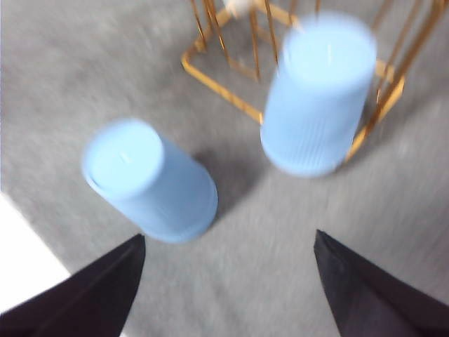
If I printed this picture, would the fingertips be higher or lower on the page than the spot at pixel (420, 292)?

In the picture, the fingertips appear higher than the spot at pixel (420, 292).

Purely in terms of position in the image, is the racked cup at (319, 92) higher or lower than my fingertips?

The racked cup at (319, 92) is higher in the image.

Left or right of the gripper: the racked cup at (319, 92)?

Should be right.

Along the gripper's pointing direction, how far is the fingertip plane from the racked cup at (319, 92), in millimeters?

About 90 millimeters along the axis.

